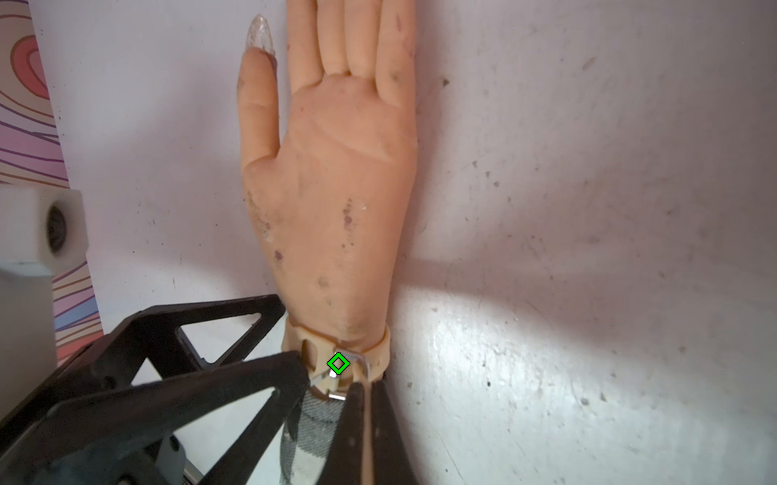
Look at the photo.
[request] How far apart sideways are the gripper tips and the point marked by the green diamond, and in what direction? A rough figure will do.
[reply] Left: 18 mm.
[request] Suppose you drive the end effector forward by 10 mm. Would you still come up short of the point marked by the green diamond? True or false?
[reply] True.
